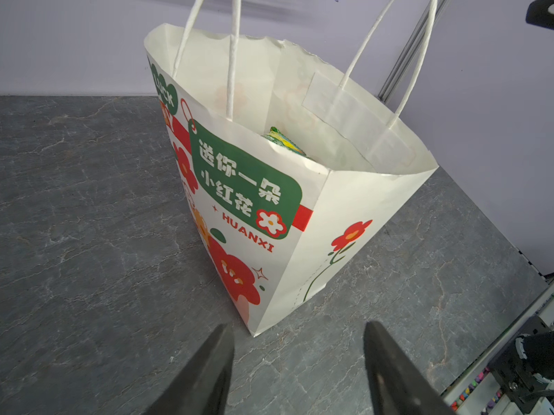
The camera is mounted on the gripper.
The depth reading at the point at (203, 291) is 0.347 meters.
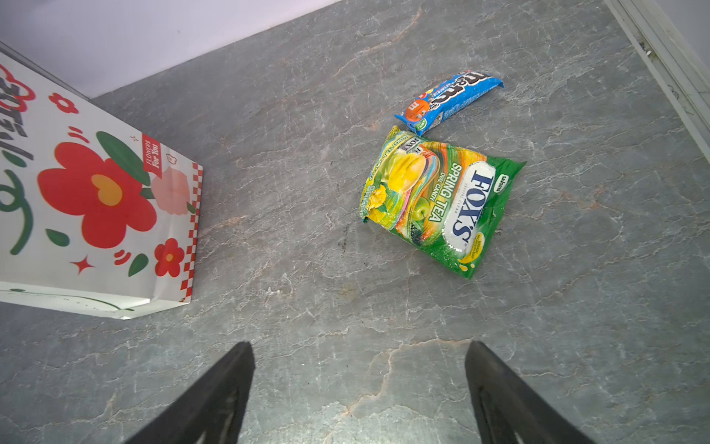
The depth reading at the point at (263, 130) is 0.417 meters.
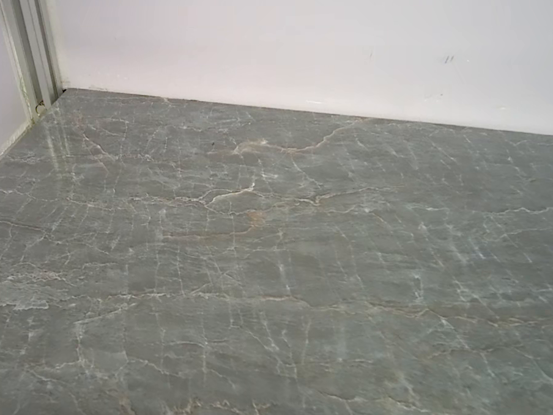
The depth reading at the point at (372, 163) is 0.368 meters.
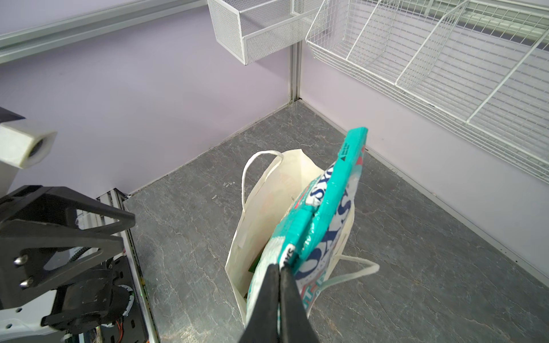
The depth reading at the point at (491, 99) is 0.367 meters.
